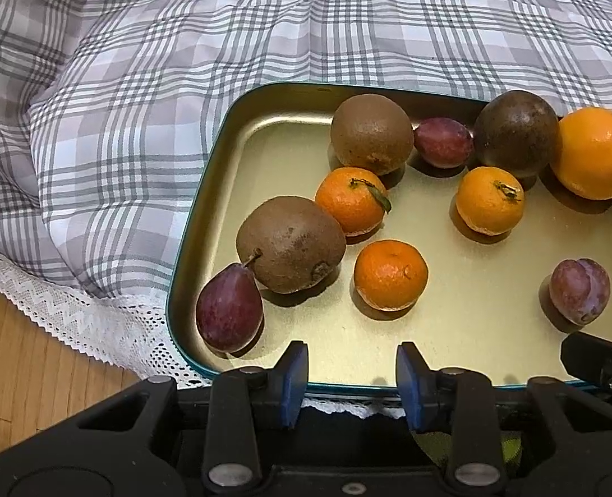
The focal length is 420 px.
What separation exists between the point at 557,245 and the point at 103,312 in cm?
40.3

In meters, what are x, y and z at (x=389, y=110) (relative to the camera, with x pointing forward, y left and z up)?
(0.255, -0.052, 0.089)

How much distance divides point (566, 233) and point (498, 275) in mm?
68

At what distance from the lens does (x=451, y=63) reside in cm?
30.9

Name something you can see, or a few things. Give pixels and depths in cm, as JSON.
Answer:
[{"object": "dark round fruit", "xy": [517, 133], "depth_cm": 23.6}, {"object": "plaid-covered bed", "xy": [184, 29], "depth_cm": 36.6}]

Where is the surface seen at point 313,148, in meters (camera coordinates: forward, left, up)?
(0.295, -0.005, 0.071)

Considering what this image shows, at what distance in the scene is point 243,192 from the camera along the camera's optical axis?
0.914 feet

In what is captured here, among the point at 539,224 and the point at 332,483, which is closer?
the point at 332,483

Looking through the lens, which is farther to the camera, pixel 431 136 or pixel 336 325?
pixel 431 136

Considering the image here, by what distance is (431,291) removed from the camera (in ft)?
0.799

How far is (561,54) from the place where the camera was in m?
0.311

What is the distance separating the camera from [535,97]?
23.7cm

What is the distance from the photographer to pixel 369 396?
7.73 inches

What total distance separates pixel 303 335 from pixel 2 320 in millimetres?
1101

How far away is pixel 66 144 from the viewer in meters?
0.322

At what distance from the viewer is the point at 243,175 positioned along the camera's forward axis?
0.285 meters

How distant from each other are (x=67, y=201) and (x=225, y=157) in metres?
0.161

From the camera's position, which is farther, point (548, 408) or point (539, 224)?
point (539, 224)
